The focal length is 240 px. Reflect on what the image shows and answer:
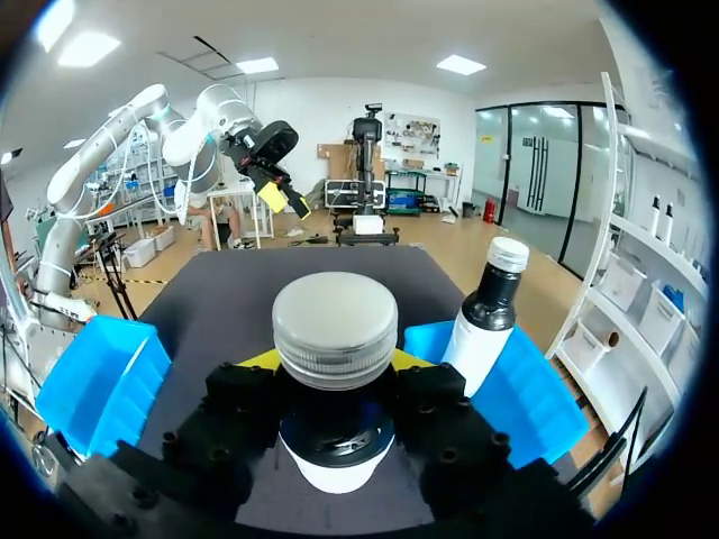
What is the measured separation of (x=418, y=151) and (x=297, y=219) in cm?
264.4

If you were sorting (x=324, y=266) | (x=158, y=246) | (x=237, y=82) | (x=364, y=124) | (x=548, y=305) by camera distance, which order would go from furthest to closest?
(x=237, y=82), (x=158, y=246), (x=364, y=124), (x=548, y=305), (x=324, y=266)

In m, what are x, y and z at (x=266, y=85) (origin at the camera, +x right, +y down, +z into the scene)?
(-1.454, -3.246, 3.278)

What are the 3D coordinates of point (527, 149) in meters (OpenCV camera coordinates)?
(2.914, -1.822, 2.665)

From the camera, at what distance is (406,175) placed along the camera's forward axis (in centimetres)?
399.4

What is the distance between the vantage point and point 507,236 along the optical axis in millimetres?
3154

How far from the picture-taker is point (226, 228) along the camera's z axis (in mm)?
2393

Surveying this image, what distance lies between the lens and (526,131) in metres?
2.565

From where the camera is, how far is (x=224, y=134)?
12.97 inches

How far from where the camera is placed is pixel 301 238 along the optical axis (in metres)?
2.864

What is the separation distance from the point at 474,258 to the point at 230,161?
14.000ft

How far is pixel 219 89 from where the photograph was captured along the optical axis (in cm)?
35.7

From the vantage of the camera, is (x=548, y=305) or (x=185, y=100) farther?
(x=185, y=100)

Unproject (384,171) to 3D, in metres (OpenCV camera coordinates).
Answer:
(0.611, -1.459, 3.556)

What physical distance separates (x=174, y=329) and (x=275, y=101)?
4450 millimetres

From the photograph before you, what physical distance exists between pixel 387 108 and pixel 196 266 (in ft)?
14.391

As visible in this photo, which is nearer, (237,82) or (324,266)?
(324,266)

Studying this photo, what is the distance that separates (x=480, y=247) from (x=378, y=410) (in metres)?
3.195

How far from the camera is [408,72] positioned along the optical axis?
2987 millimetres

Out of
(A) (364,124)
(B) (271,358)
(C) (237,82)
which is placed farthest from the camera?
(C) (237,82)

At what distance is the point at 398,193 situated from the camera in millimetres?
3938

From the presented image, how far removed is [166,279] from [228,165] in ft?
9.240

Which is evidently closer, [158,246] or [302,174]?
[158,246]
